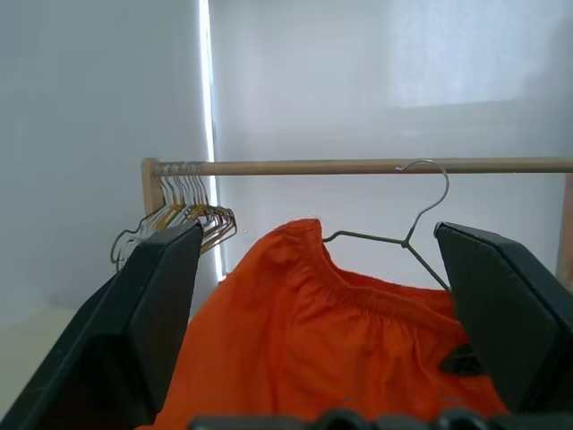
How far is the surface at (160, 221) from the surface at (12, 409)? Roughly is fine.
762 mm
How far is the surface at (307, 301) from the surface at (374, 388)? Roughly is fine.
94 mm
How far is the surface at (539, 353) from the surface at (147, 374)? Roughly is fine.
75 mm
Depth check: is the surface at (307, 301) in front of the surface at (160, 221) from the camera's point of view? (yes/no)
Yes
